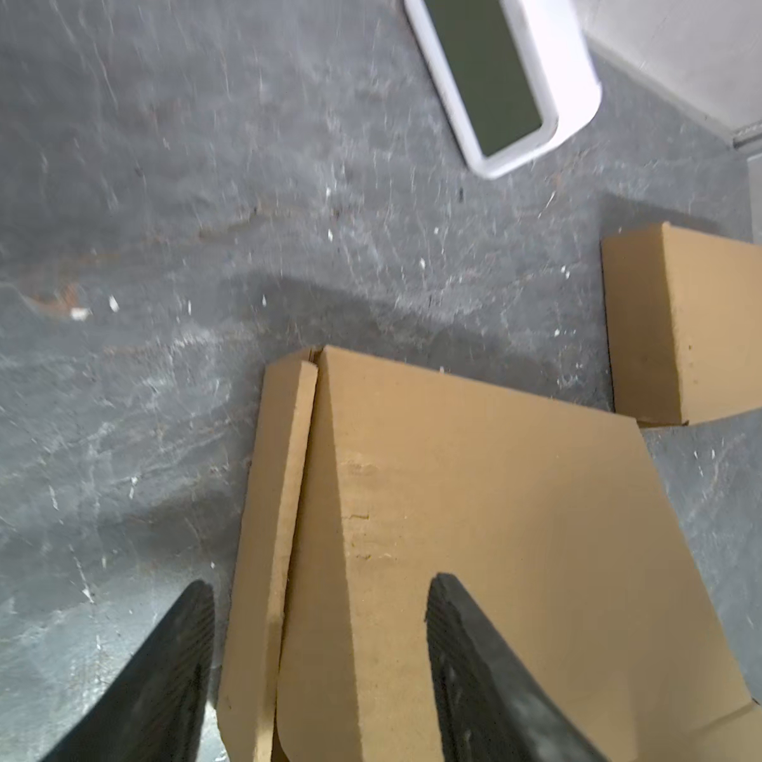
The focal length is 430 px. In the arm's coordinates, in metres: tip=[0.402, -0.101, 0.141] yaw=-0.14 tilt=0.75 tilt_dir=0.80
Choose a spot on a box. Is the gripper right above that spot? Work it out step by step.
Box: pixel (689, 287)
Spot straight below the gripper: (189, 505)
Error right in the image: about 0.408 m
Error up in the image: about 0.142 m
Image right, in the arm's axes = (cos(yaw), sin(yaw)) = (cos(-0.14), sin(-0.14)) = (0.990, -0.140)
Image up, in the arm's axes = (-sin(yaw), cos(yaw)) = (0.140, 0.990)
Move = error right * image right + error up * image up = 0.408 * (0.990, -0.140) + 0.142 * (0.140, 0.990) = (0.424, 0.083) m
New position = tip + move = (0.402, -0.101) + (0.424, 0.083) = (0.826, -0.018) m
Length of the move = sqrt(0.424^2 + 0.083^2) = 0.432 m
Lined up (within 0.02 m)? 0.432 >= 0.02, so no
